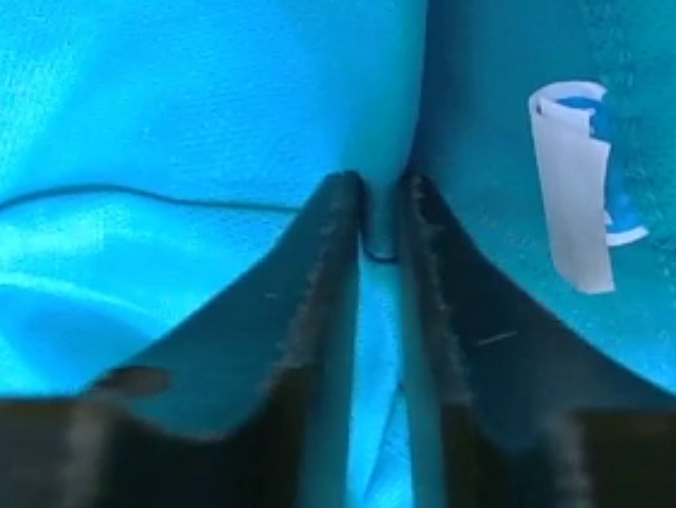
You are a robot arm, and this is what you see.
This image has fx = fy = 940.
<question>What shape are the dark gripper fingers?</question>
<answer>They are wedge-shaped, wide at the base and tapering to narrow tips.</answer>
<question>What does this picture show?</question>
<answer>A close-up view of a dark two-fingered gripper with its tips at a fold in bright blue-green fabric.</answer>
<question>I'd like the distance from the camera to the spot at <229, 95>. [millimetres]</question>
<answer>178</answer>
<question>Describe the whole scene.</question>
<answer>Bright blue and teal fabric fills the view, with folds and stitched seams running across it. Two dark gripper fingers reach up from the bottom edge, with a fold of the cloth between their tips. On the right, a curled white and blue tag lies against the fabric.</answer>
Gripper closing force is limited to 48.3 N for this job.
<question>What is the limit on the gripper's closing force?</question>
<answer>48.3 N</answer>
